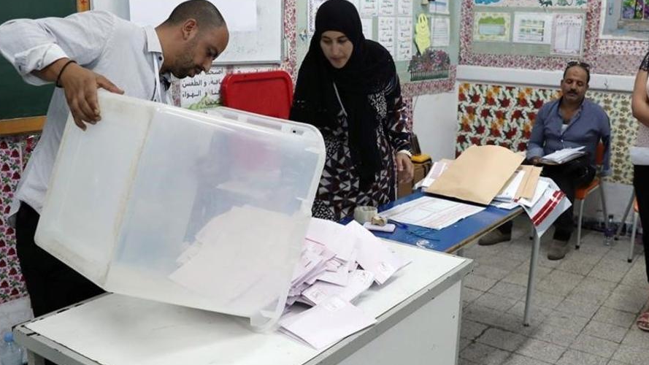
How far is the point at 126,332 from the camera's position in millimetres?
1420

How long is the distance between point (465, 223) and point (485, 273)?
149 cm

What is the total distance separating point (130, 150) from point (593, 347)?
8.11 feet

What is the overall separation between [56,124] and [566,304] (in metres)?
2.73

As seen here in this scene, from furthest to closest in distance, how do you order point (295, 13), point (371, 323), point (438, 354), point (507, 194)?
point (295, 13)
point (507, 194)
point (438, 354)
point (371, 323)

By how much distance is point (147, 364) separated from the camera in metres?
1.29

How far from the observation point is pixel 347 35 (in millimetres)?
2559

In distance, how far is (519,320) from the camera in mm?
3259

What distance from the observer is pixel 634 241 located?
13.4 feet

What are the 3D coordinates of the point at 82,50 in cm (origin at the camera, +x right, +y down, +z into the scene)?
(-56, -30, 157)

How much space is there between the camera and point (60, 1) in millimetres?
2460

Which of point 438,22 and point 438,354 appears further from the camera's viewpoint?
point 438,22

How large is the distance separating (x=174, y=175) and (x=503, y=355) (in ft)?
6.96

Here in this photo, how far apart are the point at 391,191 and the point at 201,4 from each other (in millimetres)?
1390

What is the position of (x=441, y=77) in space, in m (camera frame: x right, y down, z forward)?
(0.85, -0.77, 4.97)

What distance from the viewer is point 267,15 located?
3.40 meters

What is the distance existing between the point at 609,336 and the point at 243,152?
8.11 feet

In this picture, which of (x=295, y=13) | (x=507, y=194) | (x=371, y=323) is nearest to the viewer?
(x=371, y=323)

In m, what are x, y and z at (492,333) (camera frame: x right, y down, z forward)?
(0.78, 0.70, 3.11)

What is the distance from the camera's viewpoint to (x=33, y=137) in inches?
97.1

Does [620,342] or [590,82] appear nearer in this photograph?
[620,342]

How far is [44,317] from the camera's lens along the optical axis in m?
1.50

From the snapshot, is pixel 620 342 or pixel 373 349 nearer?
pixel 373 349
